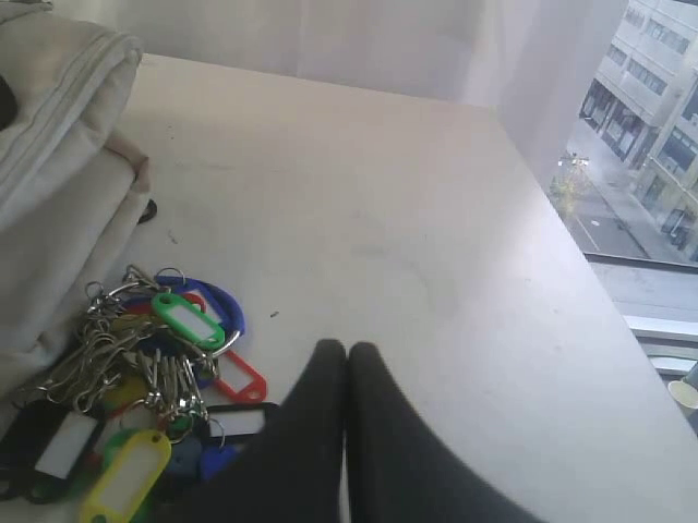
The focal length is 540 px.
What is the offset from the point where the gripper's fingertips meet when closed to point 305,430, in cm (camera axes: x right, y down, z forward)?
(-0.6, -0.3, -4.0)

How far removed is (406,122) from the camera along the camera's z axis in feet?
2.078

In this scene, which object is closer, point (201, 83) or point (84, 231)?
point (84, 231)

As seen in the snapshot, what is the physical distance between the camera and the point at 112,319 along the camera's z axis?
0.303 meters

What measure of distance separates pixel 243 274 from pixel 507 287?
19.9cm

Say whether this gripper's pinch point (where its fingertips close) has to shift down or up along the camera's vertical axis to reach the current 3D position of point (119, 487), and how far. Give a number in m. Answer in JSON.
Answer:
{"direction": "down", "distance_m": 0.078}

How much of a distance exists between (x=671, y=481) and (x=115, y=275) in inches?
13.87

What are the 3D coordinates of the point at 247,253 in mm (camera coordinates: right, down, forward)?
(-74, 11, 394)

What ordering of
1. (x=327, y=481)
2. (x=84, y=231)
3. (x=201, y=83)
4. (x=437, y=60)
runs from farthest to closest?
(x=437, y=60) → (x=201, y=83) → (x=84, y=231) → (x=327, y=481)

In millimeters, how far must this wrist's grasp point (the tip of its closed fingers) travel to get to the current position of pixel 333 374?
22

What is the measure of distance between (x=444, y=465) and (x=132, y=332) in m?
0.257

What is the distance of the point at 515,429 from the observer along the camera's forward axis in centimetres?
30.9

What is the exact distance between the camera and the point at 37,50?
268 mm

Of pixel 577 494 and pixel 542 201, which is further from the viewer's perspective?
pixel 542 201

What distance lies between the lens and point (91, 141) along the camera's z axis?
0.861 feet

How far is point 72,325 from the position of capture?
301 mm

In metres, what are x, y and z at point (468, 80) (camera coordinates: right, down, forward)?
(0.172, -0.226, 0.770)

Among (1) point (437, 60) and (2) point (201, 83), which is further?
(1) point (437, 60)

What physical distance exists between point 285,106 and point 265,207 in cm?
20.9

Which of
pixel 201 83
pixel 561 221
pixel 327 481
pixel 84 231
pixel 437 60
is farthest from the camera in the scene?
pixel 437 60

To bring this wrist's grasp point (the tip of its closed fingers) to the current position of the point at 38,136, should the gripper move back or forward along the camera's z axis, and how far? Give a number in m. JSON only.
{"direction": "forward", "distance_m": 0.115}

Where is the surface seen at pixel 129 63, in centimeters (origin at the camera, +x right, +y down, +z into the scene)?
(-11.7, -9.4, 29.2)

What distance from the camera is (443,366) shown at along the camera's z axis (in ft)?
1.108

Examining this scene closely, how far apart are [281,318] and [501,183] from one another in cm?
30.2

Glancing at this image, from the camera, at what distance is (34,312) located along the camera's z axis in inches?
11.16

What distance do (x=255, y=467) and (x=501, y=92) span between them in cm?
78.4

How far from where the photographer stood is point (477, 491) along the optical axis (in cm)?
6.6
